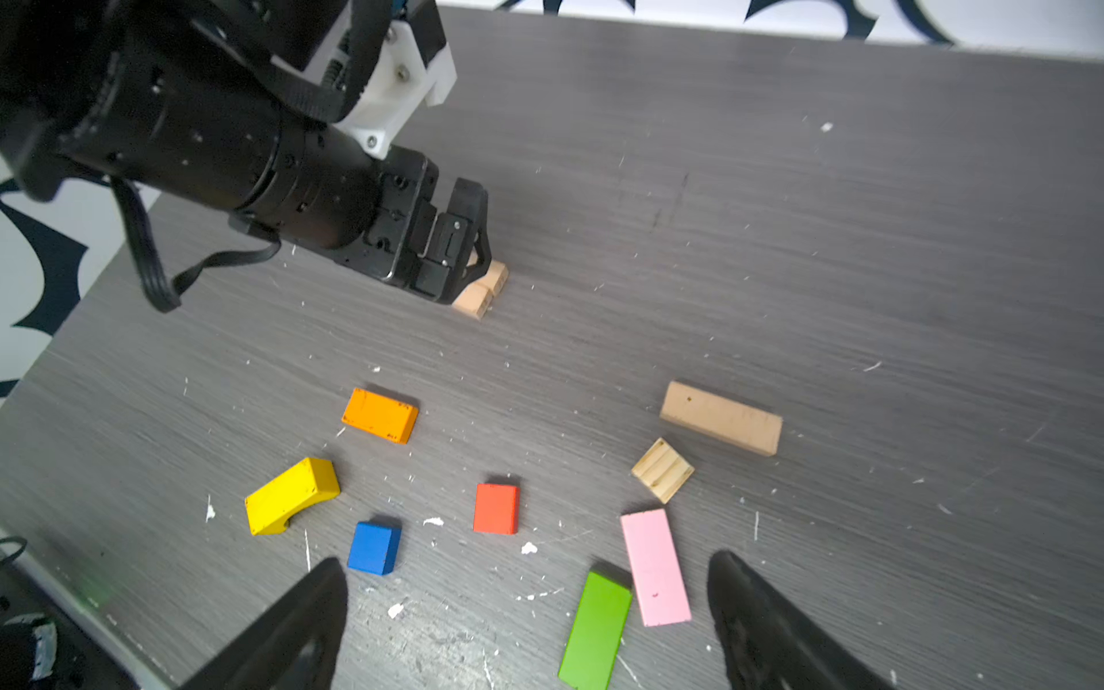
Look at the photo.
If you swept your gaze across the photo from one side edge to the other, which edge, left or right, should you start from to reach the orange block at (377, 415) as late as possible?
right
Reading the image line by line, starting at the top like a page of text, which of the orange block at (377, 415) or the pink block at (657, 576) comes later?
the pink block
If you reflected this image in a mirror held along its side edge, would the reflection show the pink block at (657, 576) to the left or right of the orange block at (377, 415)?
left
